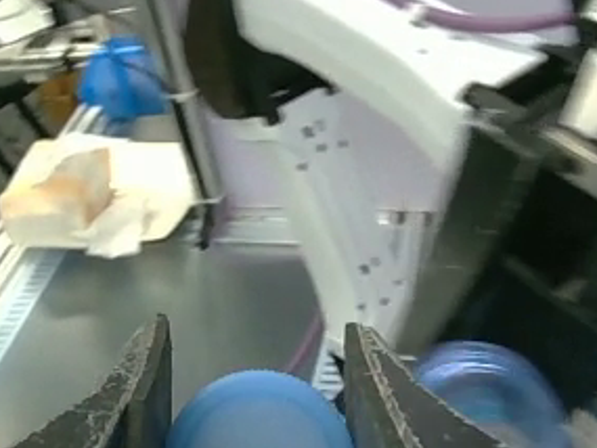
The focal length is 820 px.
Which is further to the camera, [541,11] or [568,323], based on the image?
[541,11]

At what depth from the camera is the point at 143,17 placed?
80.7 cm

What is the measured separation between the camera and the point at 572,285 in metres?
0.23

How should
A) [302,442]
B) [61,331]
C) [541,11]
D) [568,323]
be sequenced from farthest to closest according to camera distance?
[61,331]
[541,11]
[568,323]
[302,442]

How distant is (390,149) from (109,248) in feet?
1.09

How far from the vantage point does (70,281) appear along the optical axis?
933 millimetres

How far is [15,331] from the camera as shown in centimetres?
87.9

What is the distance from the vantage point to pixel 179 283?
0.91 metres

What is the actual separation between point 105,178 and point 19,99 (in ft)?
3.41

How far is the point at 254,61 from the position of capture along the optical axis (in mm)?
499

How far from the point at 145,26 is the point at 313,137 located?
34.7cm

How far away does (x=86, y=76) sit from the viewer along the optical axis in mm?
1147

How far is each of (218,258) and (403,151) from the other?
23.8 cm

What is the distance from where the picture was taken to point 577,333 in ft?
0.78

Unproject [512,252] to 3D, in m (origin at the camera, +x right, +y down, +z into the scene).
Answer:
(0.060, 0.008, 0.232)

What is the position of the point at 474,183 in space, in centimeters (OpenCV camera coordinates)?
(4.8, -1.1, 22.4)

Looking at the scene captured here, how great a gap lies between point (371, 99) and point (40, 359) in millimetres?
563

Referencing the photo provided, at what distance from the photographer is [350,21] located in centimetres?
40.6

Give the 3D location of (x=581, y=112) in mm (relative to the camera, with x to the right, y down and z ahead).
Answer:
(77, -31, 225)

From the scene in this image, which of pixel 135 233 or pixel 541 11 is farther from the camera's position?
pixel 135 233

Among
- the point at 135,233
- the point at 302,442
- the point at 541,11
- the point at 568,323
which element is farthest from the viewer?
the point at 135,233

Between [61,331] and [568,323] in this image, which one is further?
[61,331]

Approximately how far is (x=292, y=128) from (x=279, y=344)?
33.8cm
